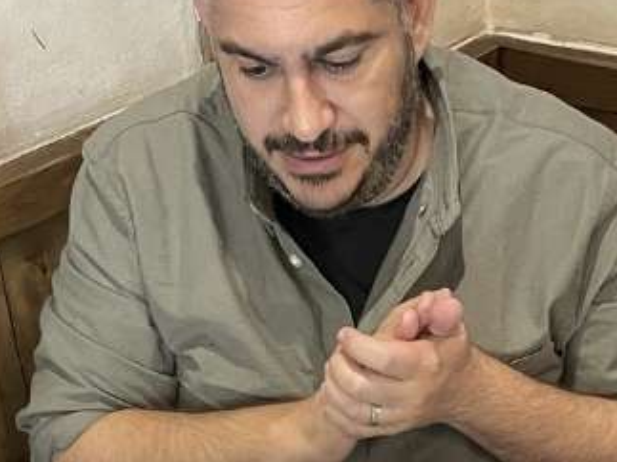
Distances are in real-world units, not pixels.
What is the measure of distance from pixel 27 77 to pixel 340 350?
0.63 metres

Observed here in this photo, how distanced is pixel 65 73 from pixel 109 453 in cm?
51

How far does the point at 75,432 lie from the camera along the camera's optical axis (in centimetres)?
153

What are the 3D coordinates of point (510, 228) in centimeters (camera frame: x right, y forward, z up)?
(23, 157, 0)

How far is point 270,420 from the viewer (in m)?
1.46

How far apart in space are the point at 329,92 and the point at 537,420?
1.32 ft

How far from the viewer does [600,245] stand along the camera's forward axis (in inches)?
62.1

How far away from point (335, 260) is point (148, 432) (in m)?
0.29

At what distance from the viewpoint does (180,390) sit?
1631 millimetres

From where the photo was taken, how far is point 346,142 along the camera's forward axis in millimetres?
1442

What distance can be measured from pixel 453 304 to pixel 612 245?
13.4 inches

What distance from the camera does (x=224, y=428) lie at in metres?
1.48

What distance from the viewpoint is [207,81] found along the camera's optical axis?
166cm

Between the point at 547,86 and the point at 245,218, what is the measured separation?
2.76ft

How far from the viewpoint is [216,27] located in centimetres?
143

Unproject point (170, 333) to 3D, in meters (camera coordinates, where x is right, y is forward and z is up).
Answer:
(-0.15, 1.59, -0.11)

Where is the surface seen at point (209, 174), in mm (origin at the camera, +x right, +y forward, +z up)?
(-109, 1606, 62)

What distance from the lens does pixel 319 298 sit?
1.56 m

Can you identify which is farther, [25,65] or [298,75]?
[25,65]

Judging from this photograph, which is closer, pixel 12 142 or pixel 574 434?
pixel 574 434
